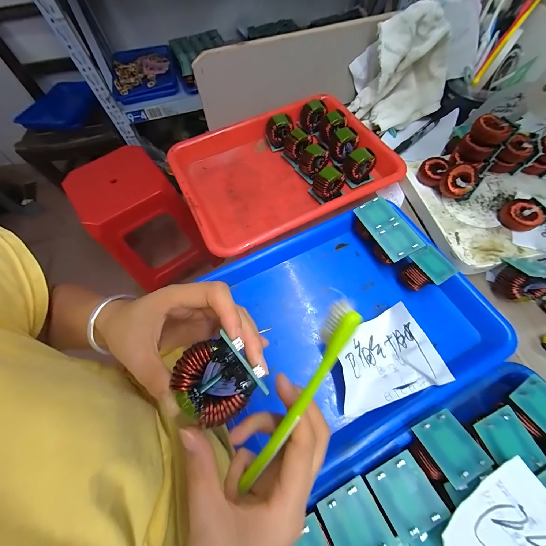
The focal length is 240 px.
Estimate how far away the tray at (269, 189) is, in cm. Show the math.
Edge pixels: (193, 216), (375, 133)
Real span ~ 33.9 cm
Span in pixels = sqrt((375 - 193)**2 + (216 - 133)**2) = 200 px
Distance from the camera = focal length * real span / span in pixels = 240 * 33.9 / 200 = 40.7 cm
